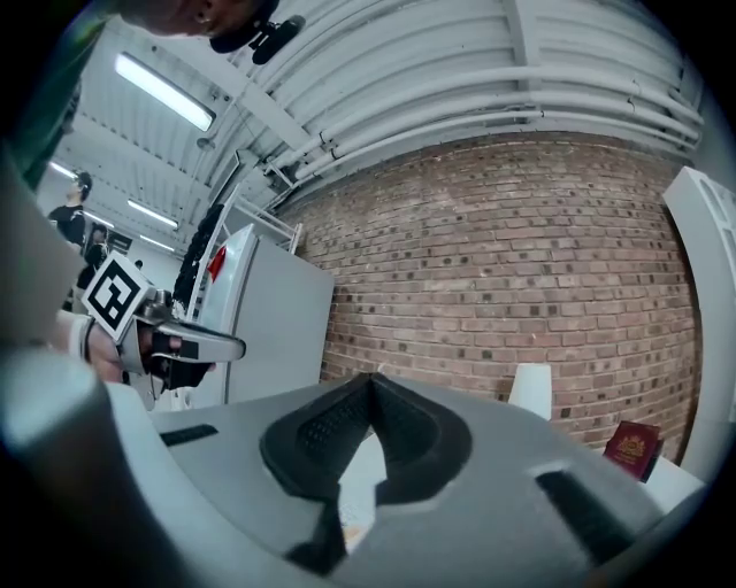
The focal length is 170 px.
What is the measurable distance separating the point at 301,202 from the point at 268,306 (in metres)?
1.553

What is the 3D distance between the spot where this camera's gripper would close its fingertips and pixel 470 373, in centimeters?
70.7

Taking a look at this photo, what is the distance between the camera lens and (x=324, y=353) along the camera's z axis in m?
0.996

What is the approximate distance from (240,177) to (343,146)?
4.393 ft

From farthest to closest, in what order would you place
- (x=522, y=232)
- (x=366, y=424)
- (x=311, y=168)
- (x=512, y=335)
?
1. (x=311, y=168)
2. (x=522, y=232)
3. (x=512, y=335)
4. (x=366, y=424)

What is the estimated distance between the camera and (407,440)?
68 millimetres

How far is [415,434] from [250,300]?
69.9 cm

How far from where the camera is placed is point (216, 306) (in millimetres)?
543

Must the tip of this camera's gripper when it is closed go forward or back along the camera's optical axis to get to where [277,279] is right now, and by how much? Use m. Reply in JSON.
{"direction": "forward", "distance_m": 0.580}

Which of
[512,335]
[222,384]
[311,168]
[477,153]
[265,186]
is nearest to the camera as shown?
[222,384]

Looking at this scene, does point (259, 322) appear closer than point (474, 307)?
Yes

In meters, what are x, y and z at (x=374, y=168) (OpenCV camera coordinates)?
(0.038, -1.021, 1.284)

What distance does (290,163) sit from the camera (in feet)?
4.242

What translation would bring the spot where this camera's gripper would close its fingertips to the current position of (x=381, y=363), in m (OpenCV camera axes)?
(0.063, 0.309, 0.700)

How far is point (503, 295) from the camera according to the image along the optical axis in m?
0.618

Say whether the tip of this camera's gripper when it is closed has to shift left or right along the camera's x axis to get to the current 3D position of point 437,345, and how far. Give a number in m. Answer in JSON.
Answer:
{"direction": "right", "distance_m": 0.301}

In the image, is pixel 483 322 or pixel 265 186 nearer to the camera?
pixel 483 322

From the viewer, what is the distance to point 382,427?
0.089 m

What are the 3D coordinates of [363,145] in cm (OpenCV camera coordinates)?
(-4.4, -109.2, 108.8)

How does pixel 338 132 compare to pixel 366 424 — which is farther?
pixel 338 132

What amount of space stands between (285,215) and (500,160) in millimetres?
2113

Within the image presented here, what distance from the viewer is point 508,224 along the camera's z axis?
0.667m

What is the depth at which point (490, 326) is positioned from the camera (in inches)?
24.21

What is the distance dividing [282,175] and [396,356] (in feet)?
6.165

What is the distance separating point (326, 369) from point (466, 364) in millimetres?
753

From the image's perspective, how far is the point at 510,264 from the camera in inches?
24.80

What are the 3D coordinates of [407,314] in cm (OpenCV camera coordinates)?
(18.1, 11.8, 81.2)
